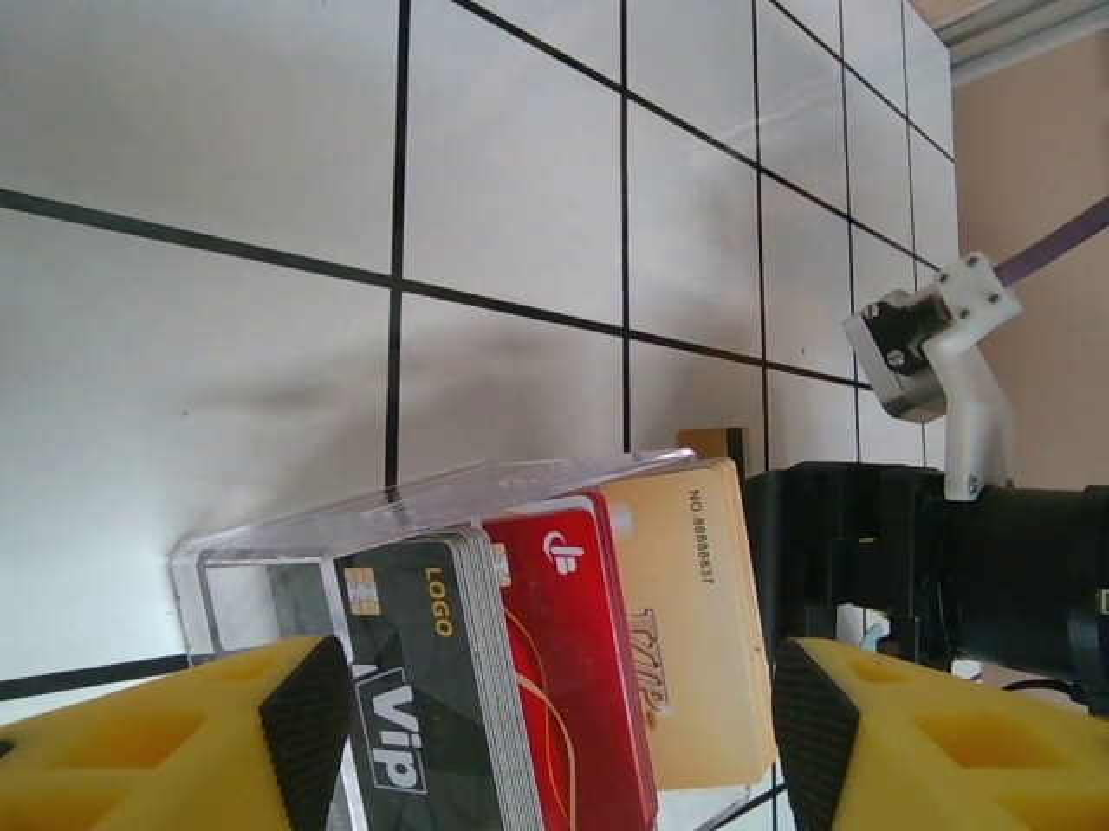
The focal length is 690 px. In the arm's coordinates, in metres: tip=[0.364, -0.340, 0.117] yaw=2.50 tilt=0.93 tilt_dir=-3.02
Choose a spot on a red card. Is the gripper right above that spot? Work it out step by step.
Red card: at (564, 605)
Where the gripper would land: (326, 609)
Offset right in the picture ≈ 0.051 m
Offset up in the picture ≈ -0.001 m
Picture right, in the arm's axes = (cos(yaw), sin(yaw)) = (cos(2.50), sin(2.50)) = (-0.801, 0.598)
Picture up, in the arm's axes = (-sin(yaw), cos(yaw)) = (-0.598, -0.801)
Move = offset right · picture right + offset up · picture up = 0.051 · (-0.801, 0.598) + (-0.001) · (-0.598, -0.801) = (-0.040, 0.031) m
Goal = tip + move = (0.364, -0.340) + (-0.040, 0.031) = (0.324, -0.309) m
Distance to move = √((-0.040)² + 0.031²) = 0.051 m
Lined up (within 0.02 m)? 0.051 ≥ 0.02, so no
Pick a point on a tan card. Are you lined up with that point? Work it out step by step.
Tan card: at (687, 579)
Where the gripper would land: (326, 609)
Offset right in the picture ≈ 0.082 m
Offset up in the picture ≈ 0.004 m
Picture right, in the arm's axes = (cos(yaw), sin(yaw)) = (cos(2.50), sin(2.50)) = (-0.801, 0.598)
Picture up, in the arm's axes = (-sin(yaw), cos(yaw)) = (-0.598, -0.801)
Move = offset right · picture right + offset up · picture up = 0.082 · (-0.801, 0.598) + 0.004 · (-0.598, -0.801) = (-0.068, 0.046) m
Goal = tip + move = (0.364, -0.340) + (-0.068, 0.046) = (0.296, -0.294) m
Distance to move = √((-0.068)² + 0.046²) = 0.082 m
Lined up (within 0.02 m)? 0.082 ≥ 0.02, so no
